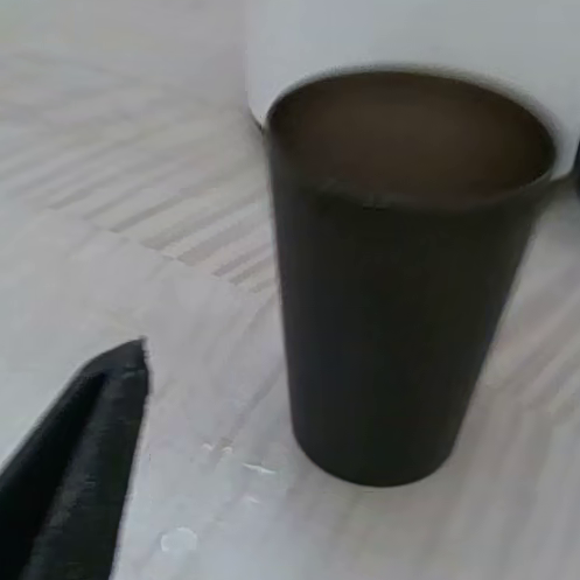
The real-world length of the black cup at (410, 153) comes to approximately 13.2 cm.
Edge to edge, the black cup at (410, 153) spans 6.9 cm.
